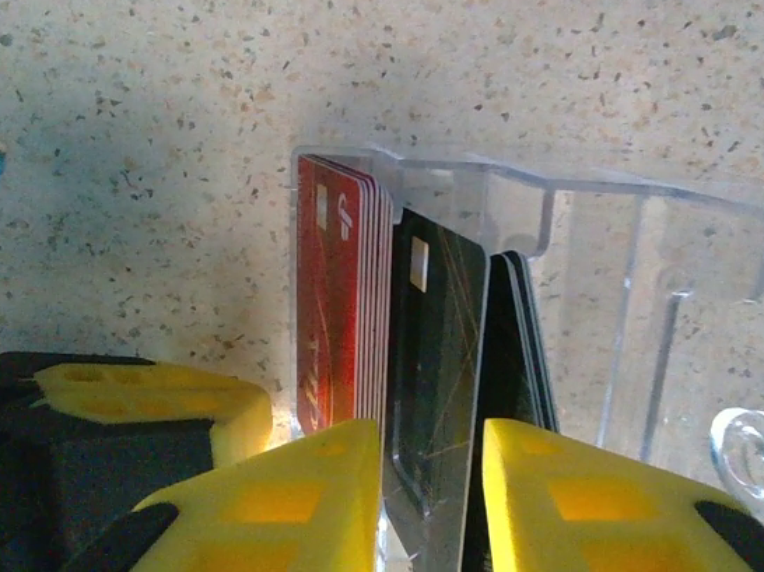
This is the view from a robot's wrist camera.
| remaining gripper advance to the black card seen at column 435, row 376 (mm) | 23 |
